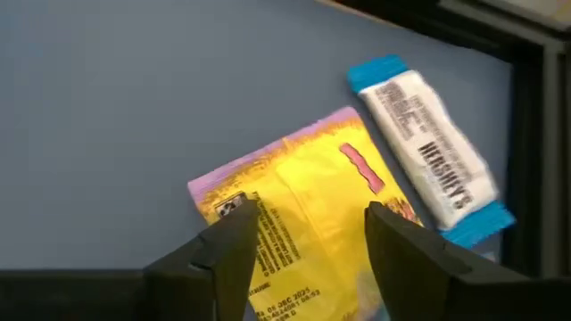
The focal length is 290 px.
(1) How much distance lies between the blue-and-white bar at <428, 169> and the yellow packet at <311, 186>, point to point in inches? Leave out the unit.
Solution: 2.0
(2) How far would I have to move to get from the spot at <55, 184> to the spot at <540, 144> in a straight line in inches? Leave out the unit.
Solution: 8.1
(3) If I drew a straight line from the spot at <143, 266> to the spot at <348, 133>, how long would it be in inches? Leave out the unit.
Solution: 3.8
